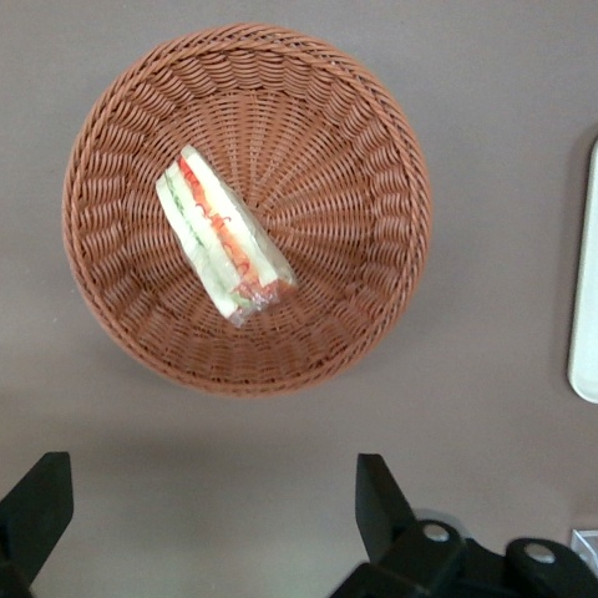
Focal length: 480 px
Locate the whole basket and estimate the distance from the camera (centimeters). [350, 163], 40.6 centimeters
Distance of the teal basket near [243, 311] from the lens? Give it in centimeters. not in frame
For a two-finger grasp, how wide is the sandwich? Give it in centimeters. 5.5
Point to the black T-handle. no black T-handle in view
